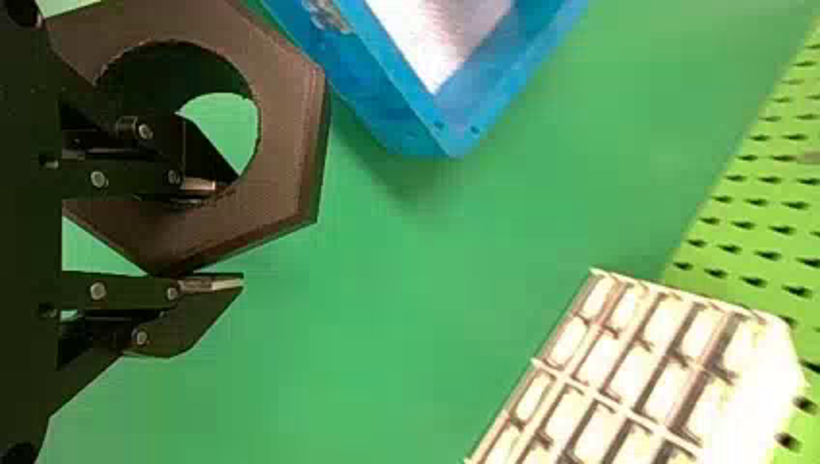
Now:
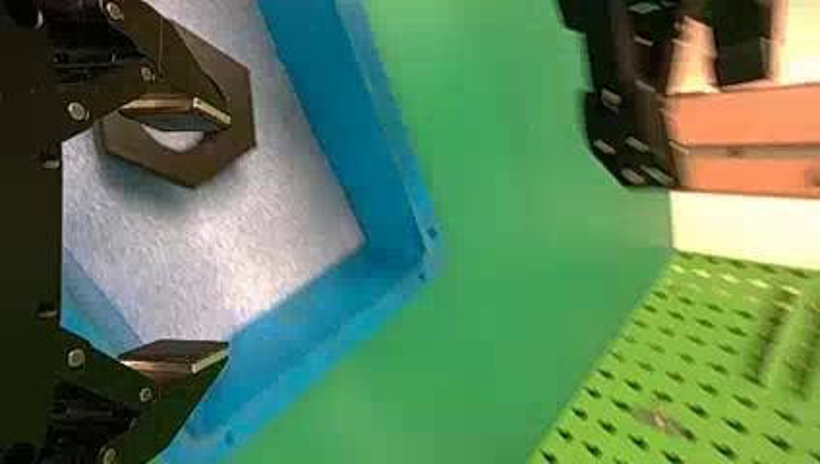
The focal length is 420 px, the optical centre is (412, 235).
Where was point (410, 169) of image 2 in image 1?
out of view
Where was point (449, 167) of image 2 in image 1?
out of view
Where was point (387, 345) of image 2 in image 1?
[548, 110]
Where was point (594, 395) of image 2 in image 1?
[748, 160]
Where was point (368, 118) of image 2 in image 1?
out of view
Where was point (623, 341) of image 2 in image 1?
[775, 103]
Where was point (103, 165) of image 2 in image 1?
out of view
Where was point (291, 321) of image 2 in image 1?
[482, 63]
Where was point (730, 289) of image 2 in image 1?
out of view
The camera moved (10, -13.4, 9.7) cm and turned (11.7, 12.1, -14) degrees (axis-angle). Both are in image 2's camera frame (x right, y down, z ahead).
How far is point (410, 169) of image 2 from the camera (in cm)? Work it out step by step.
In image 1: out of view, so can't triangulate
Depth ≈ 31.2 cm
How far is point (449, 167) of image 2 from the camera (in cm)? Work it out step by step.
In image 1: out of view, so can't triangulate
Depth ≈ 47.7 cm
